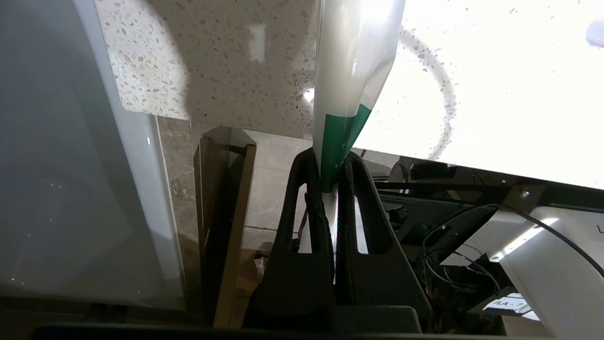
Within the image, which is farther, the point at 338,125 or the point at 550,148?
the point at 550,148

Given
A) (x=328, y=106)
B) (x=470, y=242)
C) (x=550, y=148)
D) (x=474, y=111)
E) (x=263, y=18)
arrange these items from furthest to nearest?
(x=470, y=242) > (x=550, y=148) > (x=474, y=111) > (x=263, y=18) > (x=328, y=106)

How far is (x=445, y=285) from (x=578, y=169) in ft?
0.912

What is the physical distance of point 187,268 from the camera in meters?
0.950

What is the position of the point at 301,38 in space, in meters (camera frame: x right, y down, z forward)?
(-0.001, -0.092, 0.210)

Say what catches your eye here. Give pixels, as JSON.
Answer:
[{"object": "long wrapped packet", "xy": [354, 61]}]

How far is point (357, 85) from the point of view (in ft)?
0.309

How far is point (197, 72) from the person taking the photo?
0.229m

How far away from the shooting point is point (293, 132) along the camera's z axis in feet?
0.889

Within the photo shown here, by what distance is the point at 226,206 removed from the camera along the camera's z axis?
1.130 meters

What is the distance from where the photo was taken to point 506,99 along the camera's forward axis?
9.65 inches

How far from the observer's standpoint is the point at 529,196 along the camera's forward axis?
39.7 centimetres

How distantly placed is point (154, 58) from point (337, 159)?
0.597 ft

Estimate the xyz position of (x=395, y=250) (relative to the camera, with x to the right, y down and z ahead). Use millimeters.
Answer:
(26, 22, 87)

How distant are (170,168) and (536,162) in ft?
2.031

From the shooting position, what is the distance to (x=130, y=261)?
0.928 metres

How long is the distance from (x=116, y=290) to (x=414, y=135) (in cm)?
115.4

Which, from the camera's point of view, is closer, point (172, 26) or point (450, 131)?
point (172, 26)
